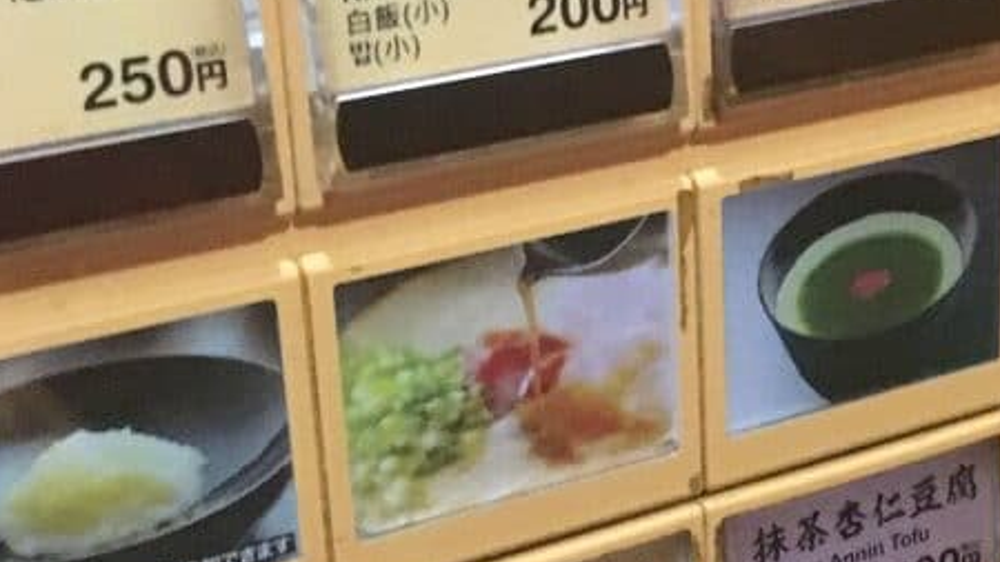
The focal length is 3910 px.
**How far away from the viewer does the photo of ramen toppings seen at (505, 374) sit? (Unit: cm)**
I'd say 62.2cm.

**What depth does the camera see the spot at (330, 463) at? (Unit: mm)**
It's about 611mm away.

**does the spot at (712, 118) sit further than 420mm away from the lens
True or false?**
True

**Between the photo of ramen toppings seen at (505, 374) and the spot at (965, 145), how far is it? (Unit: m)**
Just about 0.088m.

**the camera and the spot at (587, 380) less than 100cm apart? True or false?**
True

